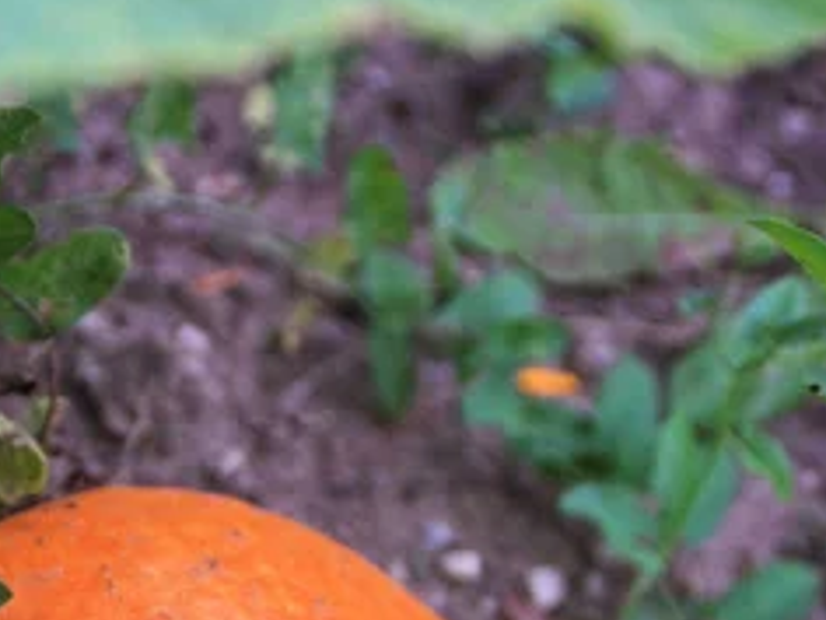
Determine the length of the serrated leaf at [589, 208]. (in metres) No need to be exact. approximately 0.09 metres
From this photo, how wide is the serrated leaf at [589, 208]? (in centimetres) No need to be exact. approximately 5 centimetres
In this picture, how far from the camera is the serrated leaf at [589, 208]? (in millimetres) approximately 1017 millimetres
